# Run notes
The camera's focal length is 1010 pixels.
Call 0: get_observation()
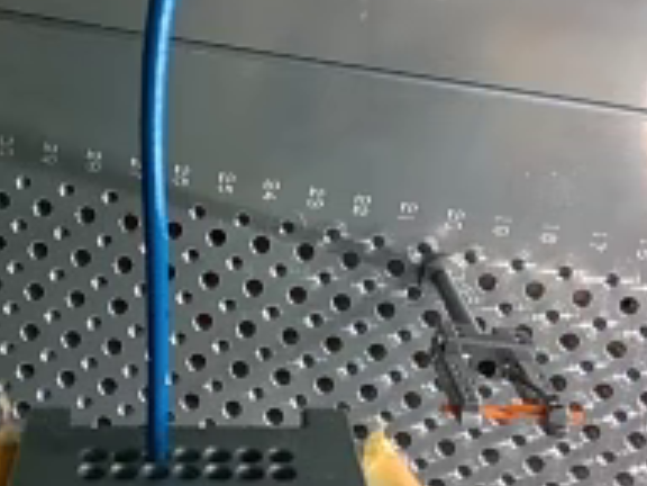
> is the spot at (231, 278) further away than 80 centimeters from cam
no
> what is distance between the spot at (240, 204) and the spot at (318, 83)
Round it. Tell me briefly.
roughly 6 centimeters
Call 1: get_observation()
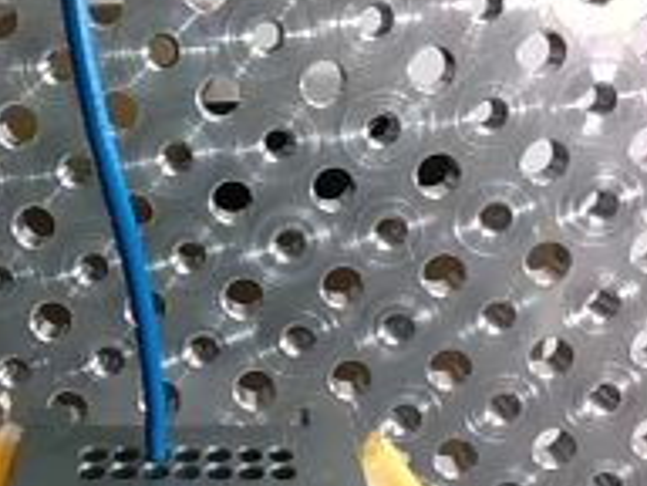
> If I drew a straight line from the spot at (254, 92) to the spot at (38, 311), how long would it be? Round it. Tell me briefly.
Roughly 6 centimeters.
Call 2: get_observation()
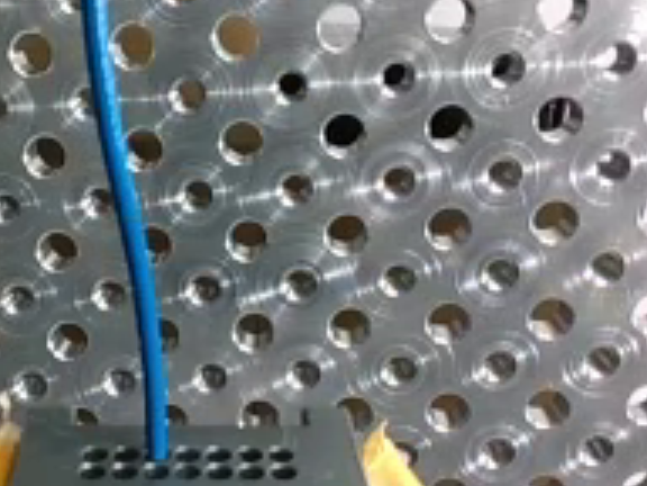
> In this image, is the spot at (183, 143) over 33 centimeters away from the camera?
no
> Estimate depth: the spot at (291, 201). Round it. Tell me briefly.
The camera is 21 centimeters from the spot at (291, 201).
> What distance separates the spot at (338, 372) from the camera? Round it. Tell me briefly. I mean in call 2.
Looks like 22 centimeters.
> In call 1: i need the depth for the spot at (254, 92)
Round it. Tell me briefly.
It's 20 centimeters away.
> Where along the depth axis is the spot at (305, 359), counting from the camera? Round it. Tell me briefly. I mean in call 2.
Close to 22 centimeters.
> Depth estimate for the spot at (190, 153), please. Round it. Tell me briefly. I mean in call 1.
Around 20 centimeters.
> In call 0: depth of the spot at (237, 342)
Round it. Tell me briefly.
I'd say 46 centimeters.
